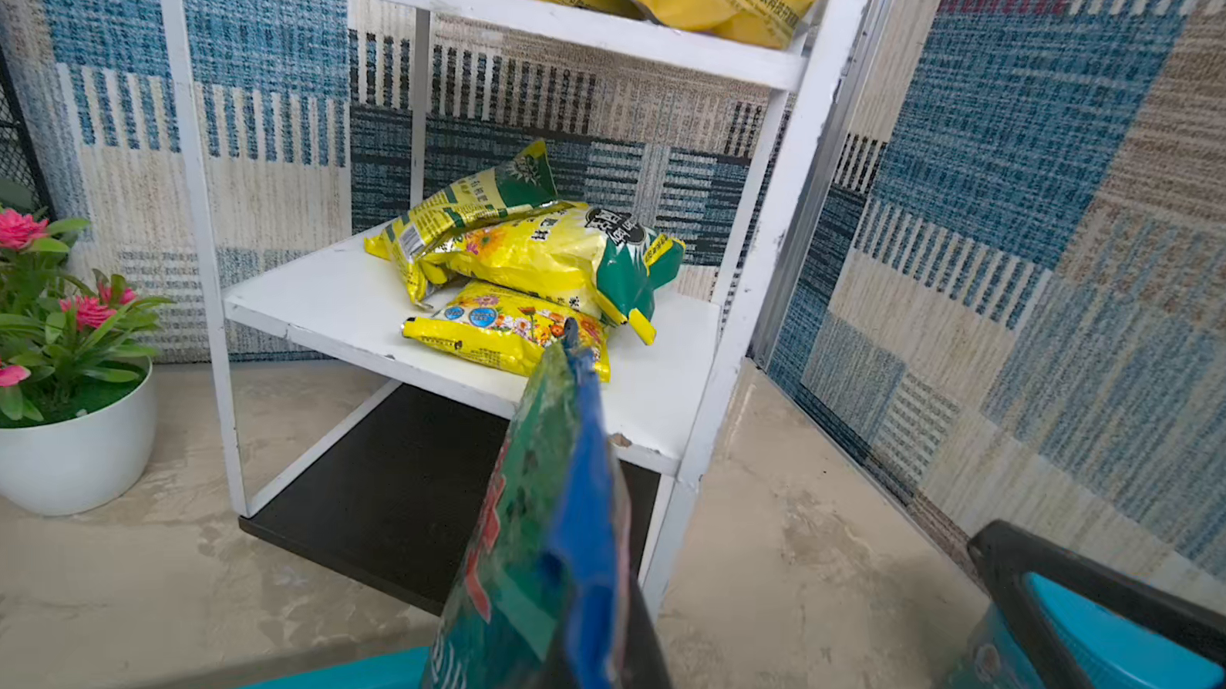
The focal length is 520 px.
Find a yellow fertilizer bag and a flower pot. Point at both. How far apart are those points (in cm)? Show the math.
Yellow fertilizer bag: pixel (496, 327), depth ≈ 27.2 cm
Flower pot: pixel (69, 465), depth ≈ 33.1 cm
Offset in the image plane ≈ 29.8 cm
Depth offset = 33.1 − 27.2 = 5.9 cm
Total distance = √(offset in the image plane² + depth offset²) = √(29.8² + 5.9²) = 30.4 cm
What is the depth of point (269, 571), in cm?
35.0
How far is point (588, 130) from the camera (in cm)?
56.3
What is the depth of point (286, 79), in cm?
46.7
